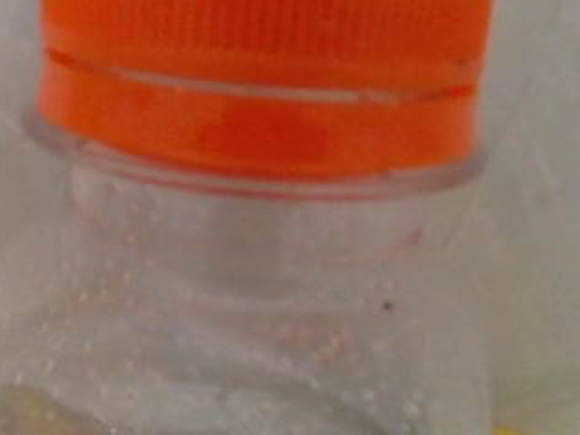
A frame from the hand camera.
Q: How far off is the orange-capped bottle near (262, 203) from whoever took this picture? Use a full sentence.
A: The camera is separated from the orange-capped bottle near (262, 203) by 7.5 cm.
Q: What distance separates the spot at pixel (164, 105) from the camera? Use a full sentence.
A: From where the picture was taken, the spot at pixel (164, 105) is about 7.0 cm away.
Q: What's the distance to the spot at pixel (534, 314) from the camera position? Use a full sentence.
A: The spot at pixel (534, 314) lies at roughly 9.0 cm from the camera.
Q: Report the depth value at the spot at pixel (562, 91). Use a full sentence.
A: From the lens, the spot at pixel (562, 91) is about 7.8 cm away.
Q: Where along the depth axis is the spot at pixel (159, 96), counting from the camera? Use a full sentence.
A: The photo places the spot at pixel (159, 96) at a depth of 6.9 cm.
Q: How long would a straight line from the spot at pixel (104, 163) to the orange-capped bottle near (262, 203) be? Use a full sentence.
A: The vector from the spot at pixel (104, 163) to the orange-capped bottle near (262, 203) has a length of 1.7 cm.
